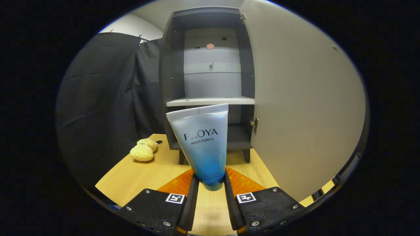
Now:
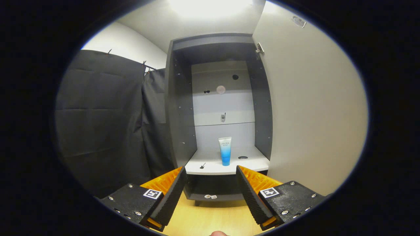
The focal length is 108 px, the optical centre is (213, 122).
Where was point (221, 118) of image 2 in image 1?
[209, 67]
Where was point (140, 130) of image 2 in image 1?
[131, 91]
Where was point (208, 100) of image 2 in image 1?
[198, 53]
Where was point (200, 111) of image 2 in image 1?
[190, 62]
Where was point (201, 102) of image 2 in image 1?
[191, 55]
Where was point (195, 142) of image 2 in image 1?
[182, 88]
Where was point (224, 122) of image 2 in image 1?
[212, 71]
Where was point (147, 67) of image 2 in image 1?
[142, 39]
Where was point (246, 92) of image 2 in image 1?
[233, 49]
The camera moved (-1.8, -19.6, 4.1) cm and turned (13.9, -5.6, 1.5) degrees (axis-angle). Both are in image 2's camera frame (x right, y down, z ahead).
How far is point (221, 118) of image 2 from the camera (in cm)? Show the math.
Match in image 1: (209, 67)
Lens distortion: too large to triangulate
Depth by eye ≈ 59.2 cm
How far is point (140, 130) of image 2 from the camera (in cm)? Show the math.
Match in image 1: (131, 91)
Lens distortion: too large to triangulate
Depth by eye ≈ 84.3 cm
